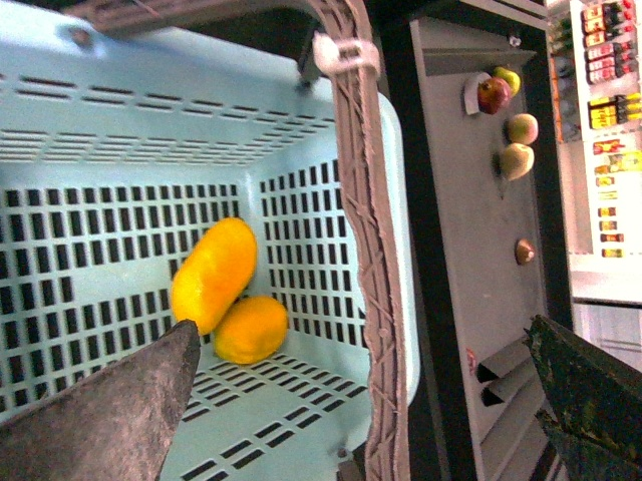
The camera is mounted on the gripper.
required lateral move for the basket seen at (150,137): left
the basket approach depth from fingertips: 22.5 centimeters
